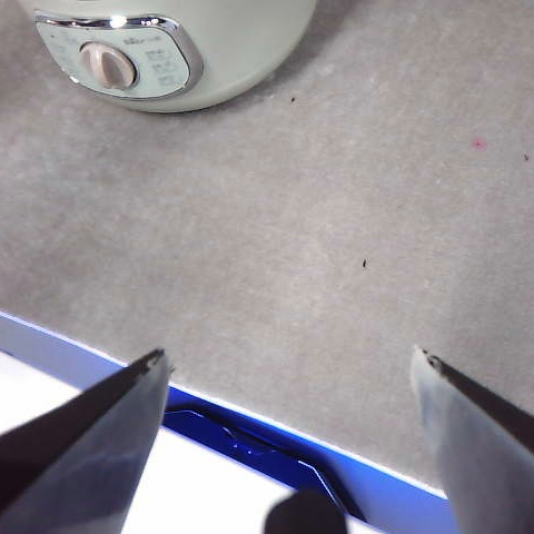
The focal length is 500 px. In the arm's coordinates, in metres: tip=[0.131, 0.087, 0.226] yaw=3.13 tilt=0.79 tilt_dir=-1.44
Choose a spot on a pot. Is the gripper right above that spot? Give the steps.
Pot: at (247, 57)
Going straight down, the gripper lands at: (341, 435)
Offset right in the image: about -0.062 m
Offset up in the image: about 0.268 m
Image right, in the arm's axes = (cos(yaw), sin(yaw)) = (cos(3.13), sin(3.13)) = (-1.000, 0.012)
Image up, in the arm's axes = (-sin(yaw), cos(yaw)) = (-0.012, -1.000)
Move = offset right * image right + offset up * image up = -0.062 * (-1.000, 0.012) + 0.268 * (-0.012, -1.000) = (0.059, -0.269) m
New position = tip + move = (0.131, 0.087) + (0.059, -0.269) = (0.190, -0.182) m
Length of the move = sqrt(0.059^2 + (-0.269)^2) = 0.275 m
Lined up (within 0.02 m)? 0.275 >= 0.02, so no
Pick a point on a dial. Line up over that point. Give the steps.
Dial: at (108, 66)
Going straight down, the gripper lands at: (341, 435)
Offset right in the image: about -0.151 m
Offset up in the image: about 0.235 m
Image right, in the arm's axes = (cos(yaw), sin(yaw)) = (cos(3.13), sin(3.13)) = (-1.000, 0.012)
Image up, in the arm's axes = (-sin(yaw), cos(yaw)) = (-0.012, -1.000)
Move = offset right * image right + offset up * image up = -0.151 * (-1.000, 0.012) + 0.235 * (-0.012, -1.000) = (0.148, -0.237) m
New position = tip + move = (0.131, 0.087) + (0.148, -0.237) = (0.279, -0.150) m
Length of the move = sqrt(0.148^2 + (-0.237)^2) = 0.279 m
Lined up to begin with (within 0.02 m)? 0.279 >= 0.02, so no
